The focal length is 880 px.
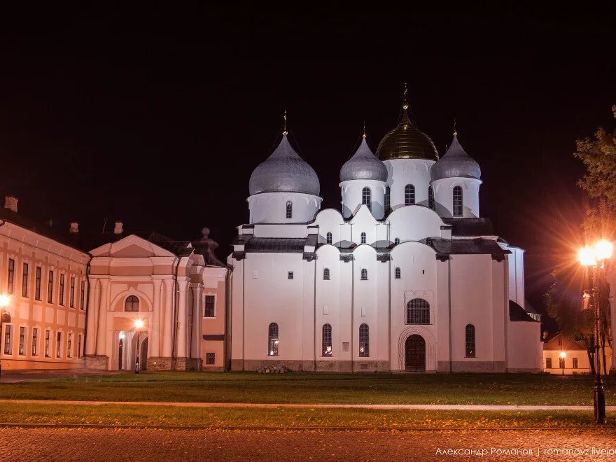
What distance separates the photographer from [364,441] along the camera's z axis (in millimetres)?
17002

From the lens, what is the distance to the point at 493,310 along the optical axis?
64.6m

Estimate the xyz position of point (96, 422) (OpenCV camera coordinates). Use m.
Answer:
(-4.63, 4.20, 19.43)

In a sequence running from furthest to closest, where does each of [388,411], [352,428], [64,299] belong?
[64,299], [388,411], [352,428]

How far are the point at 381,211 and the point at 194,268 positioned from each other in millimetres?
16125

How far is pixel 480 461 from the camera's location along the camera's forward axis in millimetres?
14562

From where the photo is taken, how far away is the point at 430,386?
122 ft

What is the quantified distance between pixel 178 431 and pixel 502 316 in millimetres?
49170

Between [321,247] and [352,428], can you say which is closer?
[352,428]

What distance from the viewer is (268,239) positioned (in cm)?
6836

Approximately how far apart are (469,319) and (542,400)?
37612mm

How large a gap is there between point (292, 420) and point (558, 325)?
56.2 meters

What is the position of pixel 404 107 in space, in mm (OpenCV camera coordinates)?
(8513, -10847, 77386)

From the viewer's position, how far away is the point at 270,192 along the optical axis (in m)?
70.1

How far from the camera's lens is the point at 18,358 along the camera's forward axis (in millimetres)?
48889

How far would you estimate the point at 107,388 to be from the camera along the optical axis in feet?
102

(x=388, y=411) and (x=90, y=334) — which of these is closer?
(x=388, y=411)

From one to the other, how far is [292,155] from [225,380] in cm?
3257

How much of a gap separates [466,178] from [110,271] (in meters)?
29.0

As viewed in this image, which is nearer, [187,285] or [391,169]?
[187,285]

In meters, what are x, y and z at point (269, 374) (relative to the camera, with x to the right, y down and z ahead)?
(-2.43, 9.14, 56.38)

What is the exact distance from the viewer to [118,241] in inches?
2380

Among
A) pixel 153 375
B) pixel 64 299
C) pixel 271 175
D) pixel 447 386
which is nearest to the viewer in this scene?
pixel 447 386
